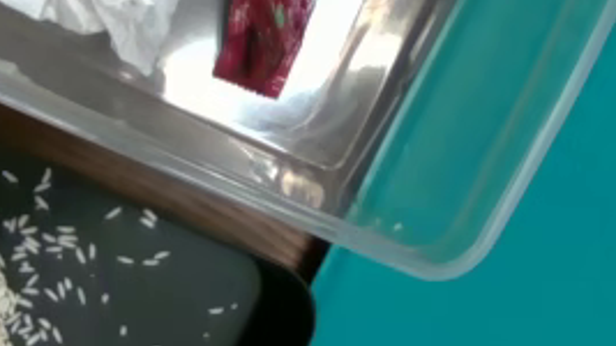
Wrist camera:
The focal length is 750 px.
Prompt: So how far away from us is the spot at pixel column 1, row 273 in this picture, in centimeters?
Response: 28.9 centimeters

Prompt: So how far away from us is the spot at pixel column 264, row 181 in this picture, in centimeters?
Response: 31.4 centimeters

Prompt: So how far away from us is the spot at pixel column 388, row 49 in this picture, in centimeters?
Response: 32.0 centimeters

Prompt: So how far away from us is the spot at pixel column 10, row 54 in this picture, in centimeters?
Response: 26.9 centimeters

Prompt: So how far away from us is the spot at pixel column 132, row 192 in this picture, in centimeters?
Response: 30.1 centimeters

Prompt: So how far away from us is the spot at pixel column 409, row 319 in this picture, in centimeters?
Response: 35.2 centimeters

